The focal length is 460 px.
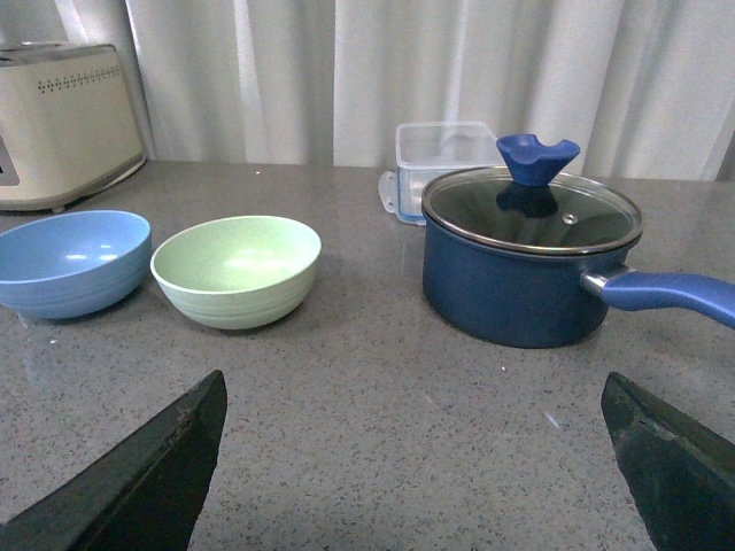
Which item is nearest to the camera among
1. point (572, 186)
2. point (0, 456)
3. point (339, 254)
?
point (0, 456)

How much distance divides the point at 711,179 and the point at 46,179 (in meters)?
0.94

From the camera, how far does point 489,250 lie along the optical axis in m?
0.31

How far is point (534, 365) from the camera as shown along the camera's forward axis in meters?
0.33

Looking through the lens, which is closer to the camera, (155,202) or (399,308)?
(399,308)

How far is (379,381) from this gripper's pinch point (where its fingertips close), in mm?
226

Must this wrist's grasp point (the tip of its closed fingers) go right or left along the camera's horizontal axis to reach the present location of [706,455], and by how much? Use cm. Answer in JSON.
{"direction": "right", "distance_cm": 4.7}

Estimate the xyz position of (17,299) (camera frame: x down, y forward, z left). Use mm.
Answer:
(13, 336, 260)

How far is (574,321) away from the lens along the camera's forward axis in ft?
1.10

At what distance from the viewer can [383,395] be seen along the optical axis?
30.9 centimetres

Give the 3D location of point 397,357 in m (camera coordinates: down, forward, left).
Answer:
(0.057, 0.343, -0.022)

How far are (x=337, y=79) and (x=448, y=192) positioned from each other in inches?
15.58

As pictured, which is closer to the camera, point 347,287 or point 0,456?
point 0,456

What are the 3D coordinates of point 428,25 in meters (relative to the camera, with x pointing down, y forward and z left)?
(-0.362, 0.643, -0.086)

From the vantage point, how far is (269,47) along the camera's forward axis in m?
0.67

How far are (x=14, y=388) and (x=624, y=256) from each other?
17.10 inches

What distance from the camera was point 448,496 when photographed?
24.5cm

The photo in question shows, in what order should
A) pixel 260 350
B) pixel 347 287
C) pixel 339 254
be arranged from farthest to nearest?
pixel 339 254, pixel 347 287, pixel 260 350

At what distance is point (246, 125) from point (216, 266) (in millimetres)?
406

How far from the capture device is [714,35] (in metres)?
0.60

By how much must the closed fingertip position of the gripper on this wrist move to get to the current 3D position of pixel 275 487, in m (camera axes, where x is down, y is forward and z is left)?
(0.091, 0.149, 0.059)

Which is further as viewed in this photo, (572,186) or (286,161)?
(286,161)

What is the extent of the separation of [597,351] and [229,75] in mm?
648

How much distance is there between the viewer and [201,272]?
1.332 ft

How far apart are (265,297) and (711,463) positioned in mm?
288

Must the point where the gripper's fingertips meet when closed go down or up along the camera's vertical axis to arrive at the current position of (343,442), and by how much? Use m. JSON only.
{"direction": "down", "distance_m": 0.075}

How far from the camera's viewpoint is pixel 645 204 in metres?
0.61
